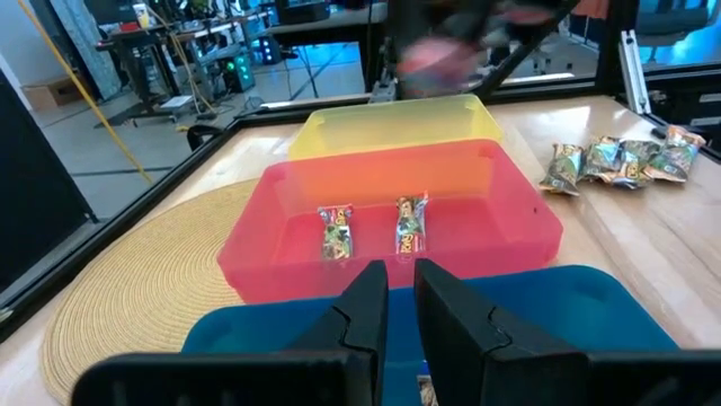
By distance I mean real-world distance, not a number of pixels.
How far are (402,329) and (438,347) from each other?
0.542 ft

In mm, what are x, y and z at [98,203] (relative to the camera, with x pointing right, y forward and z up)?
(-1940, 2644, 25)

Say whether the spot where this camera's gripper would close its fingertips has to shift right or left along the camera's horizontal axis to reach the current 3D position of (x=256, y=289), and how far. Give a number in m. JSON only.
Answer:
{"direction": "left", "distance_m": 0.094}

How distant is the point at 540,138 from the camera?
55.2 centimetres

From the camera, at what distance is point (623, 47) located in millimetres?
617

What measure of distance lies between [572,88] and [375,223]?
21.12 inches

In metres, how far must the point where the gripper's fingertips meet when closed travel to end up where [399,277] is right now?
0.15

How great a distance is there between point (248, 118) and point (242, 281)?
601 millimetres

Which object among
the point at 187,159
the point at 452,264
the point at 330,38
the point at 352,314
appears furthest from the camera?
the point at 330,38

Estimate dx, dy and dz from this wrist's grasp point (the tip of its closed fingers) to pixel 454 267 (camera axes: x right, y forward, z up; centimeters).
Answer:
(5.3, 14.5, -2.3)

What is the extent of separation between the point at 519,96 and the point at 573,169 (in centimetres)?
34.0

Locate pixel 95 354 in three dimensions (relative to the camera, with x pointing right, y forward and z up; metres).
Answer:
(-0.224, 0.302, -0.123)

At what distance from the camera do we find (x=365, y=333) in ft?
0.21

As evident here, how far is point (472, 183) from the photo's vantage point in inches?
16.73

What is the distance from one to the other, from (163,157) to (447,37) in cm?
349.3

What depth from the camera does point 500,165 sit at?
0.38 metres

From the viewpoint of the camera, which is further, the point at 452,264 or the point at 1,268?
the point at 1,268

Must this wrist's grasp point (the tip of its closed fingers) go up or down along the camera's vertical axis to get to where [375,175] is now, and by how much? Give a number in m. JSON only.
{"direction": "up", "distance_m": 0.056}

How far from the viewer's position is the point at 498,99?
2.361 ft

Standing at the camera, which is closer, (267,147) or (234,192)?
(234,192)

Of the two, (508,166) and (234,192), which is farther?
(234,192)

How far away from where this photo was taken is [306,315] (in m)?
0.22

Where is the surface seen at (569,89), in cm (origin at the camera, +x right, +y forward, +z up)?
(39.4, 69.3, 22.4)

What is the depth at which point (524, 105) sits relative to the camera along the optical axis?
69.1 centimetres

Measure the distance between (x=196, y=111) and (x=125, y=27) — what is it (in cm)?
100.8

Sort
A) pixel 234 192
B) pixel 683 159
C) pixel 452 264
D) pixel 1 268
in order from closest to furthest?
pixel 452 264 < pixel 683 159 < pixel 234 192 < pixel 1 268

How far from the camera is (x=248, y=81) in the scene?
14.523 feet
